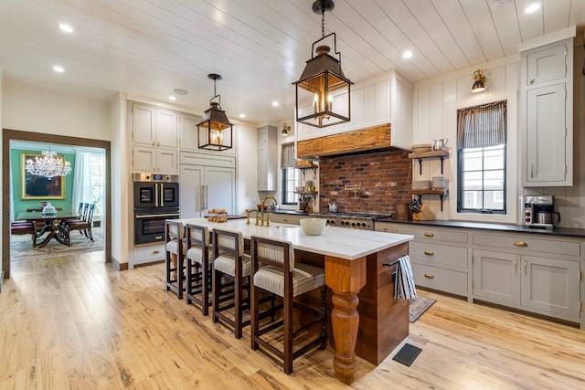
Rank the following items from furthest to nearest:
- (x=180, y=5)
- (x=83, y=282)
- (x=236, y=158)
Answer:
(x=236, y=158)
(x=83, y=282)
(x=180, y=5)

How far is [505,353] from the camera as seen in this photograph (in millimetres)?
2125

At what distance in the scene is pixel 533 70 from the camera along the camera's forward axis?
287 centimetres

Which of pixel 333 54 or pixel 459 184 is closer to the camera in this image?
pixel 333 54

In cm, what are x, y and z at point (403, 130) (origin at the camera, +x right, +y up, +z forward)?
(157, 92, 382)

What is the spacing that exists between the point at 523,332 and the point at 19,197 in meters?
11.9

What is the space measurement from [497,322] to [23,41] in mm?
5651

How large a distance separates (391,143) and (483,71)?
143 centimetres

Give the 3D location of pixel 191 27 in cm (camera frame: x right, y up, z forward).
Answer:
(-98, 163, 264)

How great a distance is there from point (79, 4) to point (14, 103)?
2.86m

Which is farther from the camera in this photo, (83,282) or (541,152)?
(83,282)

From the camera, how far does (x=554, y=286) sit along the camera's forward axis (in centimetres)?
257

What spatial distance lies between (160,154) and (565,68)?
18.2ft

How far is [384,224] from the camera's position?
3.63 meters

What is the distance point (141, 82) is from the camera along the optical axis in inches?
157

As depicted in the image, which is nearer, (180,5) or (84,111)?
(180,5)

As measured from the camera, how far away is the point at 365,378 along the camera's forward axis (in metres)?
1.84

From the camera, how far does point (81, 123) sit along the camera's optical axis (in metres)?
4.60

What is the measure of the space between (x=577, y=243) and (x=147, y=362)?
377 cm

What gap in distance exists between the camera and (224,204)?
579 centimetres

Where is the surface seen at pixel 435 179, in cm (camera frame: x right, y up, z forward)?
(195, 21, 369)

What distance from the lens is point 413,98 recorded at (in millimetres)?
4043

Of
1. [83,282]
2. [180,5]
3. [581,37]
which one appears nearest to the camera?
[180,5]
